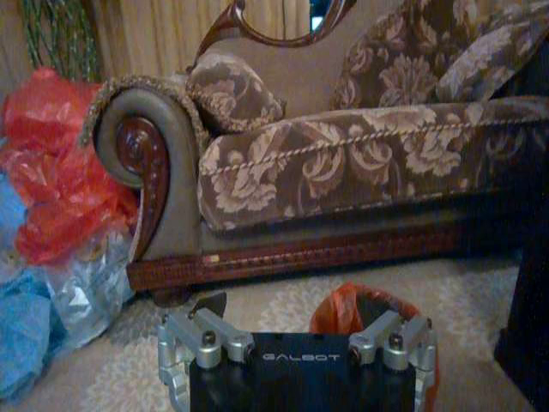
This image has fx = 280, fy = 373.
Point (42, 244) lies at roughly 89.9 centimetres from the camera.
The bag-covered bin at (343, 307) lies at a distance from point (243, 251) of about 49.5 centimetres.
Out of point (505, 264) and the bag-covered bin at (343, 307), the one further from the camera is point (505, 264).
